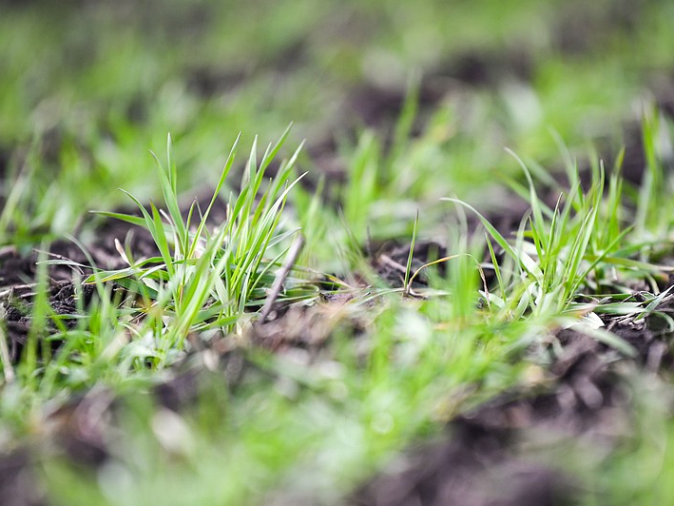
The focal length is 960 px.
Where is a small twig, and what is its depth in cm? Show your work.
Pixel: (281, 278)
Edges: (260, 322), (301, 235)
Apparent span = √((301 - 260)² + (322 - 235)²) = 96 px
Physical span ≈ 4.7 cm
Distance from the camera = focal length × physical span / apparent span = 960 × 4.7 / 96 = 47.0 cm
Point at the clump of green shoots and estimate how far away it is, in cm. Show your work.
Pixel: (209, 251)
Edges: (140, 334), (300, 146)
Apparent span = √((300 - 140)² + (334 - 146)²) = 247 px
Physical span ≈ 12.3 cm
Distance from the camera = focal length × physical span / apparent span = 960 × 12.3 / 247 = 47.8 cm
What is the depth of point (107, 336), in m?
0.455
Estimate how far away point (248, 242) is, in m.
0.477
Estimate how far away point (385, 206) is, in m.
0.595
